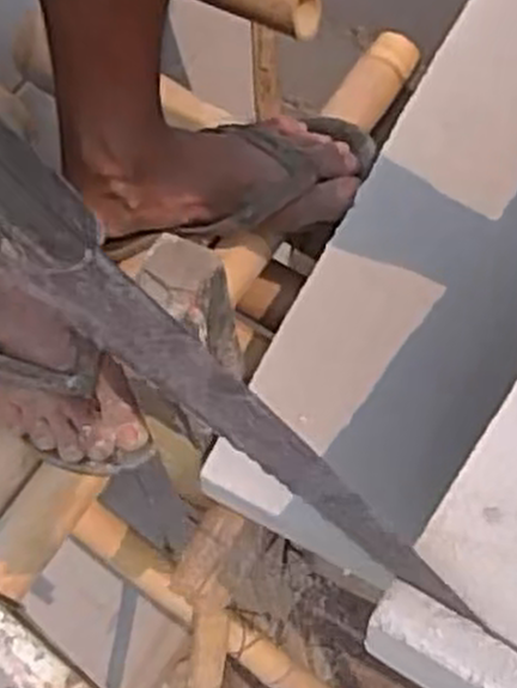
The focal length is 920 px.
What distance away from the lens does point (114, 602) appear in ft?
7.117

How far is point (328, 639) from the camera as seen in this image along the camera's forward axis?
9.143 feet

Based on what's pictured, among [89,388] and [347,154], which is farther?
[347,154]

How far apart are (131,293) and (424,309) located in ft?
1.468

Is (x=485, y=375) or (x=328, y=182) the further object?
(x=328, y=182)

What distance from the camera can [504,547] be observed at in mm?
379

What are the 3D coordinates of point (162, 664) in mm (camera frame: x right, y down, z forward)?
(-294, 969, 2726)

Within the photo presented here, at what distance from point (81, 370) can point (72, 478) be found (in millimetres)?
84

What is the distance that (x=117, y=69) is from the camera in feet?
2.174

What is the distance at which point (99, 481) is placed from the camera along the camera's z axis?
719mm

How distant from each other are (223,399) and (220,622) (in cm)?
98.2

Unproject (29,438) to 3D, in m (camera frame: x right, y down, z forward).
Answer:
(-0.172, 0.074, 0.716)

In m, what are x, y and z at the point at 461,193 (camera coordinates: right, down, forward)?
(0.158, -0.116, 0.728)

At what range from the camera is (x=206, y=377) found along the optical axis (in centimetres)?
31.2

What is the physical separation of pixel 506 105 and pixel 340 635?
7.509 ft

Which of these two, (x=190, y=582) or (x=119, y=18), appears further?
(x=190, y=582)

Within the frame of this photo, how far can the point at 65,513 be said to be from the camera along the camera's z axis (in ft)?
2.335

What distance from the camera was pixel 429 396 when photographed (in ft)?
2.212

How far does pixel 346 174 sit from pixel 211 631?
702mm

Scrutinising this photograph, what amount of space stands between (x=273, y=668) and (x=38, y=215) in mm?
1154

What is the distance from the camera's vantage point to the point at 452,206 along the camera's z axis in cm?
72.3
